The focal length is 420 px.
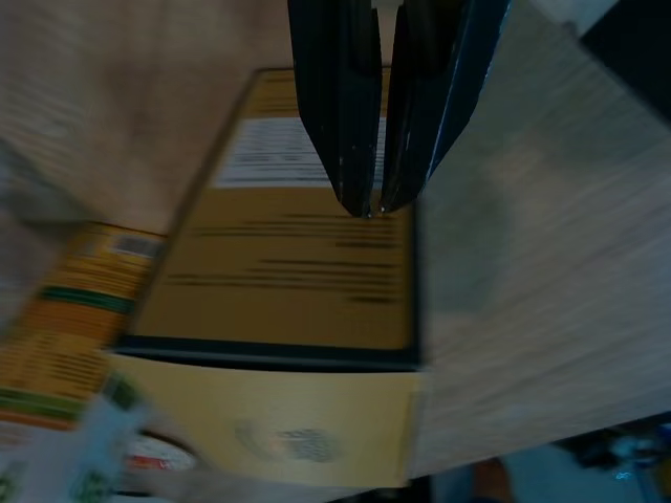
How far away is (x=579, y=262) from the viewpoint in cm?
27.2

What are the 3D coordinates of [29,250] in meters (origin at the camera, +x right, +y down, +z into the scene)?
(-0.227, -0.005, 0.308)

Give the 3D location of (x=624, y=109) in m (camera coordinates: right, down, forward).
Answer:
(0.134, -0.069, 0.190)

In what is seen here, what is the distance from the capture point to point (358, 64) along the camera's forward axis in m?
0.07

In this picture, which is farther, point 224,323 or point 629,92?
point 629,92

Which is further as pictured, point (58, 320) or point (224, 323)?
point (58, 320)

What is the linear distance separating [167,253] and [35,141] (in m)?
0.17

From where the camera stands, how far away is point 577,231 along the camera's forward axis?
0.25 m

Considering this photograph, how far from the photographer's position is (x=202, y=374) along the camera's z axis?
0.12 meters

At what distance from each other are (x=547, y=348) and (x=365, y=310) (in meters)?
0.29

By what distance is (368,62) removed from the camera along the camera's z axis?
0.216 feet

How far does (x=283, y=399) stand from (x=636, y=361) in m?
0.35

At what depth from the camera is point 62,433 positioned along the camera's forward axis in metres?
0.19

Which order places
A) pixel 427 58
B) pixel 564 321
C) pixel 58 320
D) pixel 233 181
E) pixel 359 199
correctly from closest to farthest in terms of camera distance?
pixel 427 58
pixel 359 199
pixel 233 181
pixel 58 320
pixel 564 321

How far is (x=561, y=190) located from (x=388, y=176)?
0.18 metres

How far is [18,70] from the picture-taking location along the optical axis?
202 mm

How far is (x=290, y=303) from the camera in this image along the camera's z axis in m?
0.11

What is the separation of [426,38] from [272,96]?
0.12 meters

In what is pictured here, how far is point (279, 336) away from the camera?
0.11 meters

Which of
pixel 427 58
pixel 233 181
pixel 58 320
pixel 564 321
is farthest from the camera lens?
pixel 564 321

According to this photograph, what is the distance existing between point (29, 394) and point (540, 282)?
0.30m

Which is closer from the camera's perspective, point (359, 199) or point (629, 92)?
point (359, 199)

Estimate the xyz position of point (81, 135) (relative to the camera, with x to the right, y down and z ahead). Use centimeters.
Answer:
(-14.0, -6.7, 22.9)
